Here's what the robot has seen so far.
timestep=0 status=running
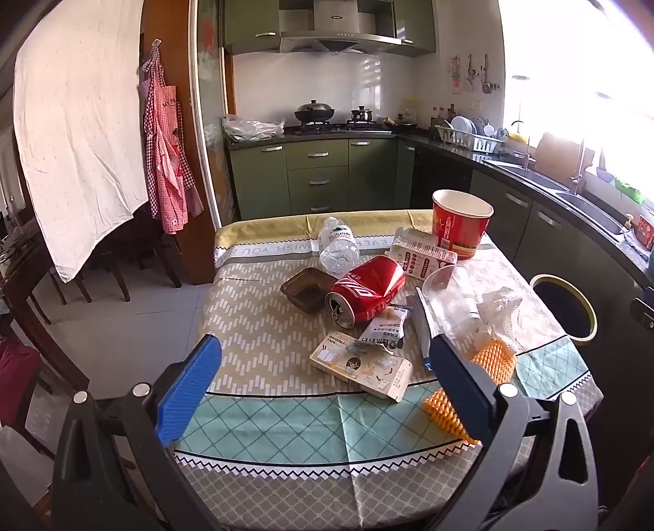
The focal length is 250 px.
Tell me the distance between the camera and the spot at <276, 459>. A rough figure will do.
Approximately 19 centimeters
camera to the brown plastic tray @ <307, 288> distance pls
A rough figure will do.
Approximately 38 centimeters
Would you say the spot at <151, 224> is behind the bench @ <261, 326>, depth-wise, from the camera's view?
Yes
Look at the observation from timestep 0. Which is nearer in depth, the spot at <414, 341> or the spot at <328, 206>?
The spot at <414, 341>
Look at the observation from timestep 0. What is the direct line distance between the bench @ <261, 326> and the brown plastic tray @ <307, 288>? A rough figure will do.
Approximately 9 centimeters
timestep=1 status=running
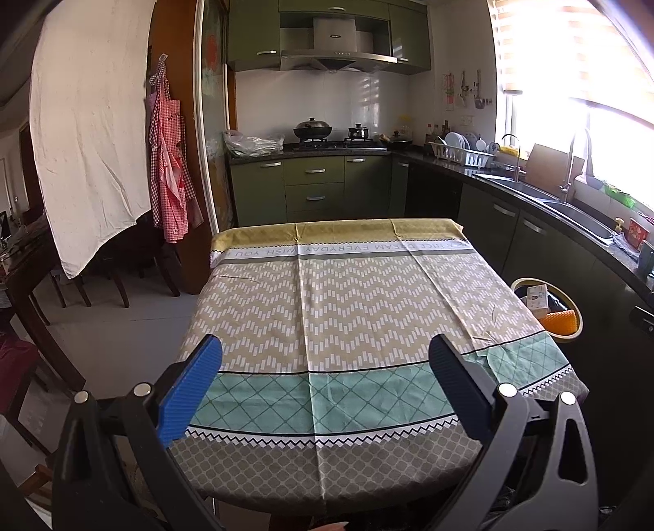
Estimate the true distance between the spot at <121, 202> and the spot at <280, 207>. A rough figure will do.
Approximately 127 centimeters
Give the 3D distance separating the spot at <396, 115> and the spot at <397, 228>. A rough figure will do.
Approximately 210 centimeters
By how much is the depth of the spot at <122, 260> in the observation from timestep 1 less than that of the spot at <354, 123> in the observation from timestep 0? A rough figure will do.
46 centimeters
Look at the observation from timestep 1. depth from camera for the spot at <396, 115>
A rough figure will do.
Approximately 209 centimeters
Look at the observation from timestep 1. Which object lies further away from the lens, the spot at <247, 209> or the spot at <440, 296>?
The spot at <247, 209>
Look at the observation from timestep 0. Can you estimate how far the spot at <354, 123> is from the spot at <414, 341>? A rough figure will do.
Approximately 201 centimeters
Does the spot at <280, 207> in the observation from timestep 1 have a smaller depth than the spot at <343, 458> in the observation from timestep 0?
No
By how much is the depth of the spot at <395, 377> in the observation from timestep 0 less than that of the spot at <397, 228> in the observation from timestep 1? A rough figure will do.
36 centimeters
